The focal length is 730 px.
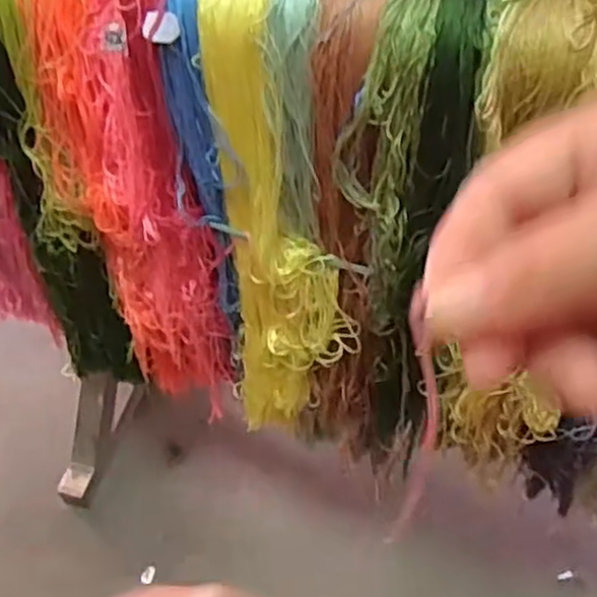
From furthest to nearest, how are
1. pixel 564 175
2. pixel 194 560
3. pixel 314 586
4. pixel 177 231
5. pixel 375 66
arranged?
pixel 194 560 > pixel 314 586 > pixel 177 231 > pixel 375 66 > pixel 564 175

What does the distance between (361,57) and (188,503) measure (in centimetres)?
102.4

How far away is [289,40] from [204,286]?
0.921 feet

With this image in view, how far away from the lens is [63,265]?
0.769 metres

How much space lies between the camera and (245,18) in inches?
18.93

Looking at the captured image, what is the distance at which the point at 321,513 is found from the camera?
47.33 inches

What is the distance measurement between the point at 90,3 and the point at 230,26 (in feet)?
0.340

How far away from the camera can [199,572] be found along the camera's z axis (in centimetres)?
128.5

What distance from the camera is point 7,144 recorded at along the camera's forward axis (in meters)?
0.639

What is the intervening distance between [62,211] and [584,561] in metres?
1.040

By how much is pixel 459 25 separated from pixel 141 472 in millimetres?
1066

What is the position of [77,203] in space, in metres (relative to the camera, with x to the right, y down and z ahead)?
(-0.196, -0.084, 0.634)

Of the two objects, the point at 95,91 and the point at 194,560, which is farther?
the point at 194,560

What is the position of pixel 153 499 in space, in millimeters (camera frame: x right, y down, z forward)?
(-260, 357, 1321)

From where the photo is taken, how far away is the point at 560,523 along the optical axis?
1277 mm

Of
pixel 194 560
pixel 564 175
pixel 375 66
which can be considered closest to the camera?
pixel 564 175

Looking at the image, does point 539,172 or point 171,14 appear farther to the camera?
point 171,14

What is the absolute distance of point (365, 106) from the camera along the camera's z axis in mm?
483

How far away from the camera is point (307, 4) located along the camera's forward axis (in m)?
0.471

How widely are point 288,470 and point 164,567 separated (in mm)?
295

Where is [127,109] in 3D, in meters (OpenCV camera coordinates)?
(-0.132, -0.146, 0.548)

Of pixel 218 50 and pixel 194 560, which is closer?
pixel 218 50

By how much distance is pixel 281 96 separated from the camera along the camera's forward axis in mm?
509
